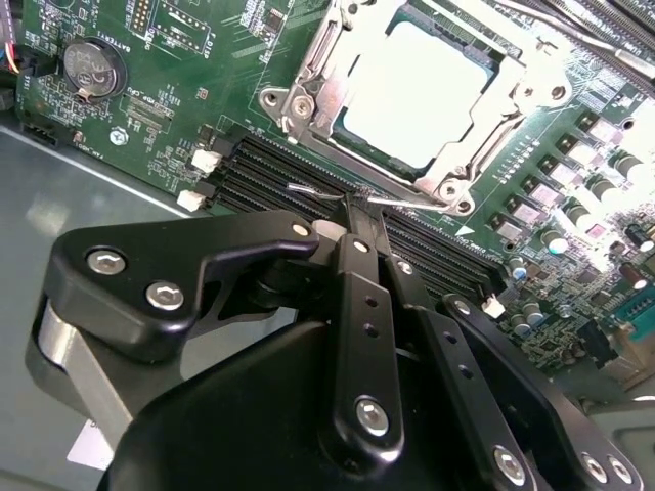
Q: The surface at (181, 347) and the coin battery located at (91, 67): distance? Measure in inches. Roughly is fine. Don't use digits.
A: Five inches.
Q: Work out whether the coin battery located at (91, 67) or the surface at (362, 281) is the more distant one.
A: The coin battery located at (91, 67).
Q: In this photo, does the surface at (181, 347) lie less than 5.2 inches from the point the shot was taken from? Return a boolean.
A: True
Q: Where along the depth axis is the silvery cpu cover located at (318, 73), counting from the camera? Measure in inches. Roughly is fine. Don't use digits.
A: Six inches.
Q: Estimate depth: the surface at (597, 106). Measure in inches. Roughly is fine. Don't use digits.
A: Six inches.
Q: In this picture, how far from the camera is the surface at (463, 68)? Measure in inches. Roughly is fine. Don't use digits.
A: Six inches.
Q: Estimate, in the real 3D scene, the distance from the surface at (121, 55) to the surface at (439, 29). Measure in inches. Roughly is fine. Don't use digits.
A: Five inches.
